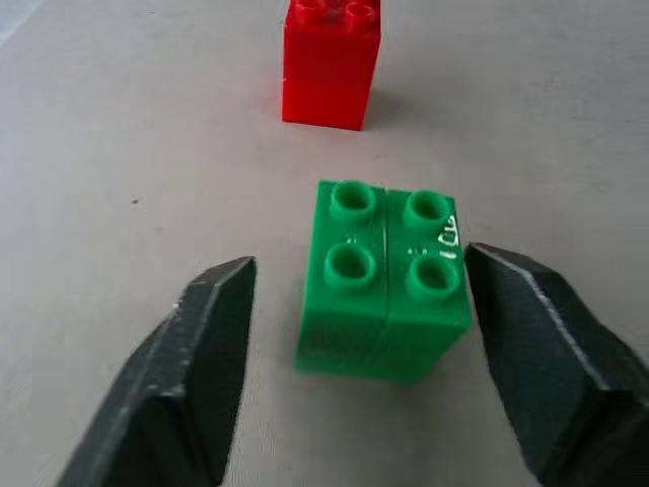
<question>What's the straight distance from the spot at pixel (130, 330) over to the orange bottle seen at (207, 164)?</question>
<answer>No orange bottle in view, so I can't say.</answer>
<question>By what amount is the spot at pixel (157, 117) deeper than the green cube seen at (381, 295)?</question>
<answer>6.9cm.</answer>
